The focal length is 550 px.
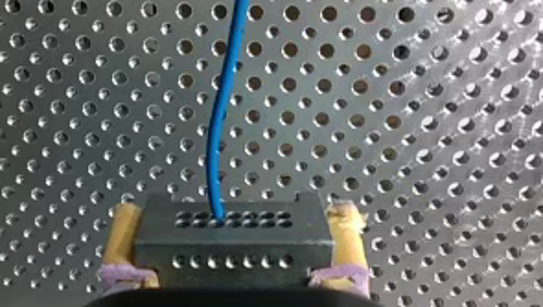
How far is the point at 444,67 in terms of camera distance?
0.31 meters

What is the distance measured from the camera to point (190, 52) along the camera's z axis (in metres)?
0.32

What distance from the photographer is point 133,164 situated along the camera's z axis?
1.124 feet

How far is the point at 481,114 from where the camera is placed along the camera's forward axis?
1.061 feet

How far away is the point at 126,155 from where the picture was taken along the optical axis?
34.0 cm

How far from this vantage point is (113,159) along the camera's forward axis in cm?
34.2

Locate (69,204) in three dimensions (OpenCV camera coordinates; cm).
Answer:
(-13.3, 3.4, 35.5)

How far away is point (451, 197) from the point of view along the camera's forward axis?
342 mm

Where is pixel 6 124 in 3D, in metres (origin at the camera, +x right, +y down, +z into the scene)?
(-0.166, -0.018, 0.336)

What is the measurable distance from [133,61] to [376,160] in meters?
0.15

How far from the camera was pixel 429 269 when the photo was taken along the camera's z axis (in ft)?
1.18

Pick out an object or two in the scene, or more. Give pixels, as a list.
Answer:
- connector (229, 243)

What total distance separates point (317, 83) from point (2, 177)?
0.692 feet

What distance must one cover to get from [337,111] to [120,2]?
0.14 metres
